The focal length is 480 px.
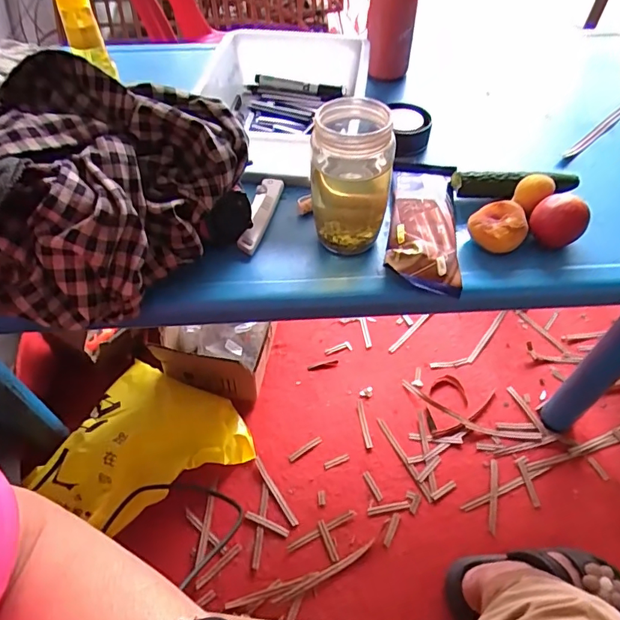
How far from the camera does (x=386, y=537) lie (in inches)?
30.46

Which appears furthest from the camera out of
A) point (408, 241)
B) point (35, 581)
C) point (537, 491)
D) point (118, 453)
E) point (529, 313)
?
point (529, 313)

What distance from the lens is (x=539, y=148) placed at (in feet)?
3.782

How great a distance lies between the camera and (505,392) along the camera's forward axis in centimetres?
94.8

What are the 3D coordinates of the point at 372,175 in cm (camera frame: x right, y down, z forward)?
(5.6, -12.1, 43.2)

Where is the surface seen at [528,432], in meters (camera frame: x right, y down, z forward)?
(0.404, 0.227, 0.887)

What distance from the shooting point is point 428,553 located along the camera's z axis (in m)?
0.760

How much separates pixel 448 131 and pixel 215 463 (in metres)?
0.741

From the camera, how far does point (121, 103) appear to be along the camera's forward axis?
1.288ft

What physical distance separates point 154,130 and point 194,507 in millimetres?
601

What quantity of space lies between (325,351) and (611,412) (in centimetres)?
55.8

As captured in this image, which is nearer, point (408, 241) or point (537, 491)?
point (408, 241)

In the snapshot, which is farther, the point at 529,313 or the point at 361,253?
the point at 529,313

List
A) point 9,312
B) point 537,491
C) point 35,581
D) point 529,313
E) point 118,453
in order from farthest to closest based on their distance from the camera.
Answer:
1. point 529,313
2. point 537,491
3. point 118,453
4. point 9,312
5. point 35,581

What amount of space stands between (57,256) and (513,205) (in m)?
0.424

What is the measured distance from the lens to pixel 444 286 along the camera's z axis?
469 mm

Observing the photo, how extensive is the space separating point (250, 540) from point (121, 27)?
0.953 meters

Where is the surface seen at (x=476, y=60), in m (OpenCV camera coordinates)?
(0.321, -0.479, 0.933)

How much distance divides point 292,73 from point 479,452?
70.2 cm

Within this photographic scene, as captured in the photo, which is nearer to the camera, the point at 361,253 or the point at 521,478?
the point at 361,253

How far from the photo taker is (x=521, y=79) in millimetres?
1072

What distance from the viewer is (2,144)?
35.1cm

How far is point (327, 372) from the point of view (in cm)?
95.7
